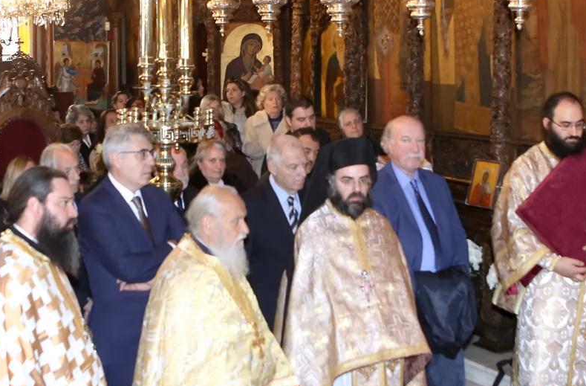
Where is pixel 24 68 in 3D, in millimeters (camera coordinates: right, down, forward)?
(-2228, -1030, 8868)

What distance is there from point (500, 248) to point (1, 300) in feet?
9.13

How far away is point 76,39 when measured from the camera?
2114 centimetres

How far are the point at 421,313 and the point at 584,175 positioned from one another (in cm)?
101

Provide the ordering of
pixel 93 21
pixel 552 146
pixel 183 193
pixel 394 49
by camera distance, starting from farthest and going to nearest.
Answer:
pixel 93 21 → pixel 394 49 → pixel 183 193 → pixel 552 146

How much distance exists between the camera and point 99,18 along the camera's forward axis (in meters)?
21.3

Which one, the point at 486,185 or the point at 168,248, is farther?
the point at 486,185

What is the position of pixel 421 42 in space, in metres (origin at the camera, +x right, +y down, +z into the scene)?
(1.15, -1.35, 9.55)

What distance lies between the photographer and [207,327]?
140 inches

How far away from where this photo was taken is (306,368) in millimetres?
4223

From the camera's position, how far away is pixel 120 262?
4.36 metres

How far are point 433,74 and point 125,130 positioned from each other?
558 centimetres

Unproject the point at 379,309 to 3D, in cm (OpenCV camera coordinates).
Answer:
(35, 46, 429)

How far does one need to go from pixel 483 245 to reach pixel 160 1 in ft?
11.9

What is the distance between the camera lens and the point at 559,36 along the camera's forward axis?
8.17 meters

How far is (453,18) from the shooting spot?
367 inches

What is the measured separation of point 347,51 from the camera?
10511 millimetres

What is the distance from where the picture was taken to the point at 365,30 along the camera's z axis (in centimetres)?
1058

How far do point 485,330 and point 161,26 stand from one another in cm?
346

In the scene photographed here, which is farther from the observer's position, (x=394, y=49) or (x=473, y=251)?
(x=394, y=49)

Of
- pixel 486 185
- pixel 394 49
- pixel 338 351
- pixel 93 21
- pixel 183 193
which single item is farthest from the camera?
pixel 93 21

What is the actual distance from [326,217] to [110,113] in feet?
14.8

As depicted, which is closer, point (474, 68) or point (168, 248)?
point (168, 248)
